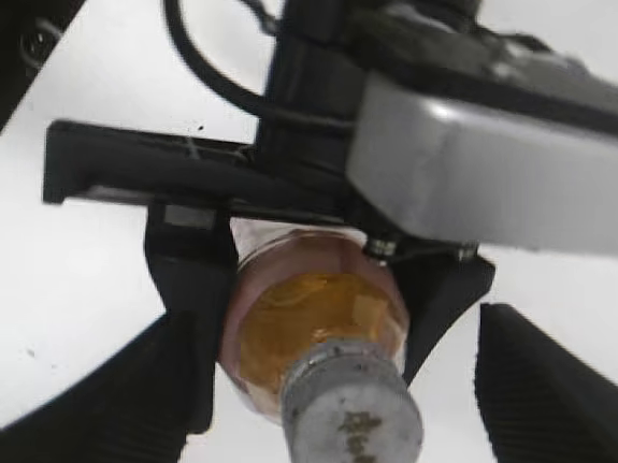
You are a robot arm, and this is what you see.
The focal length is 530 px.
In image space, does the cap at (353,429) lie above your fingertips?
nope

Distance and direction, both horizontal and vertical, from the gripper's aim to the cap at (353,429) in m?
0.002 m to the right; 0.009 m down

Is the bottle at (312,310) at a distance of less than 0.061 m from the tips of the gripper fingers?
yep

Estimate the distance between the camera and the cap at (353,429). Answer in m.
0.110 m

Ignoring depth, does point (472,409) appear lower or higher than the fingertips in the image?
lower

